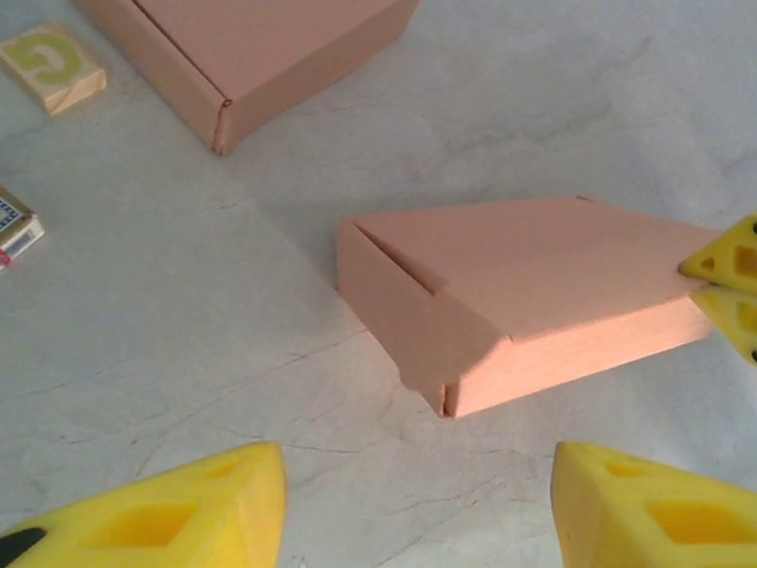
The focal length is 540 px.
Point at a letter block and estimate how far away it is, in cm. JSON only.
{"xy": [51, 63], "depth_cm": 22.9}
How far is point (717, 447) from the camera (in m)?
0.34
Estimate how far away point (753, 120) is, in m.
0.47
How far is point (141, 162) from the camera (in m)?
0.25
